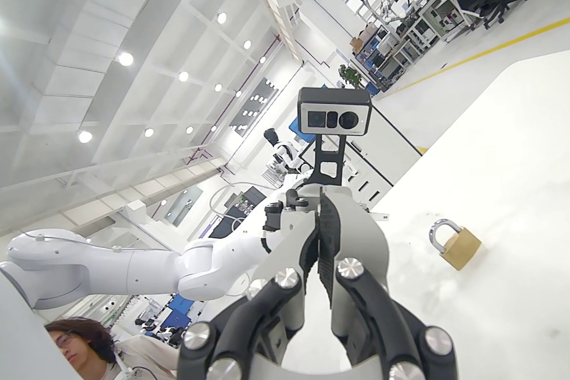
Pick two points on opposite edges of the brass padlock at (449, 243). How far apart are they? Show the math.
Real span ~ 4.1 cm
Endpoints: (440, 255), (464, 227)
Span in pixels = sqrt((464 - 440)**2 + (255 - 227)**2) = 37 px
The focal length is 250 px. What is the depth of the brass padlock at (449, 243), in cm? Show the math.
Distance = focal length * real span / span in pixels = 250 * 4.1 / 37 = 27.7 cm
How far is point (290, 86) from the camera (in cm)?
562.4
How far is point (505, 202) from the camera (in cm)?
29.9
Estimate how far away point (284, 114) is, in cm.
565.9
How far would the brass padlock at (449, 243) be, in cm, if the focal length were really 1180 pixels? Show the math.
Distance = focal length * real span / span in pixels = 1180 * 4.1 / 37 = 130.8 cm
